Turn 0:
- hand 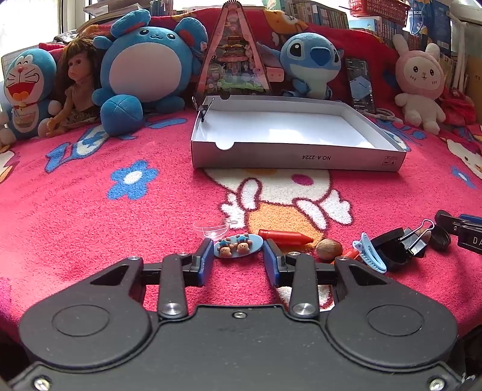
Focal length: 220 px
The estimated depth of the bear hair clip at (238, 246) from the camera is 159 mm.
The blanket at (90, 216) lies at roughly 193 mm from the camera.
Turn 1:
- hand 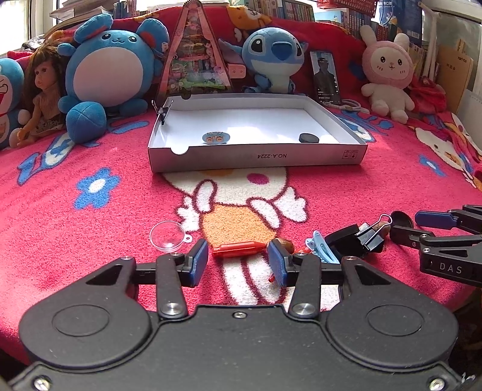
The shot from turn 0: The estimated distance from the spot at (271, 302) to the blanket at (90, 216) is 189 mm.
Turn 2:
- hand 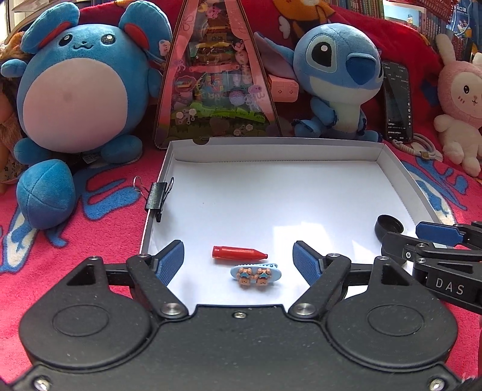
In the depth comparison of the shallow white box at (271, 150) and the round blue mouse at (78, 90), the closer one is the round blue mouse.
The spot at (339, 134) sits 303 mm from the camera.
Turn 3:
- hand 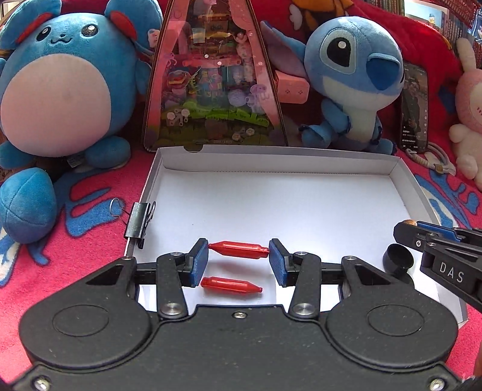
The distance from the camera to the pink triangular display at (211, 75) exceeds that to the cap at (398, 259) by 49 mm.
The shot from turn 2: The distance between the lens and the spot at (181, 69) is 239 mm.
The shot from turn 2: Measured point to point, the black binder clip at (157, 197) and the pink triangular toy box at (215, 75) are 170 mm apart.
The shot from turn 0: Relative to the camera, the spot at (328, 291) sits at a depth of 142 mm.
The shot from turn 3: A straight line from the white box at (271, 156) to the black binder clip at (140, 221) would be 147 mm long.
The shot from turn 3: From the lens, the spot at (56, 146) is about 188 mm away.
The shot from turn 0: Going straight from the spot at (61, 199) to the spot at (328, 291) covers 296 mm.
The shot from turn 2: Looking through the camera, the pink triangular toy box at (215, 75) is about 256 mm away.
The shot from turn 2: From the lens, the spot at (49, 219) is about 176 mm away.
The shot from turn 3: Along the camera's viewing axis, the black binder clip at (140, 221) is 161 mm out.
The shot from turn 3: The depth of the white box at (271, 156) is 238 mm.
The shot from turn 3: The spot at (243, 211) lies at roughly 214 mm from the camera.
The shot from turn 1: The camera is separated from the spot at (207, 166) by 267 mm.
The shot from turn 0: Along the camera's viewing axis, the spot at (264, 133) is 351 mm out.
